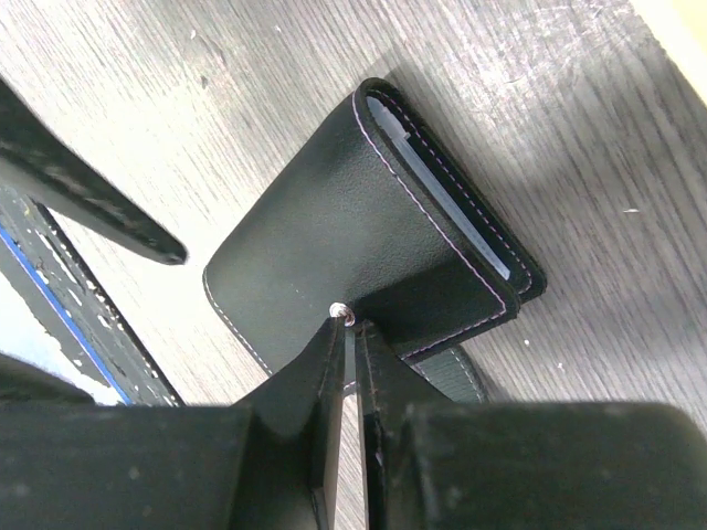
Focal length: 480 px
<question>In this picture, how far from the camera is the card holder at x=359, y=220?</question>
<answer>0.13 m</answer>
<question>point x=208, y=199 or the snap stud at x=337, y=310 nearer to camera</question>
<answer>the snap stud at x=337, y=310</answer>
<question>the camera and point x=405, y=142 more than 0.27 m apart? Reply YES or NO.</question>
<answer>NO</answer>
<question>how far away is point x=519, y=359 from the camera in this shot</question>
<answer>0.15 m</answer>
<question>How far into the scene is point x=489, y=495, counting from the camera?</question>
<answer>0.03 m</answer>
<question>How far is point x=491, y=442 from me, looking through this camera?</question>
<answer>0.03 m</answer>
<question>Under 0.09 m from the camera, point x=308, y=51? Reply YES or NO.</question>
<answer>NO</answer>
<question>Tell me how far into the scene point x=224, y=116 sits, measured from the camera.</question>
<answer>0.17 m</answer>
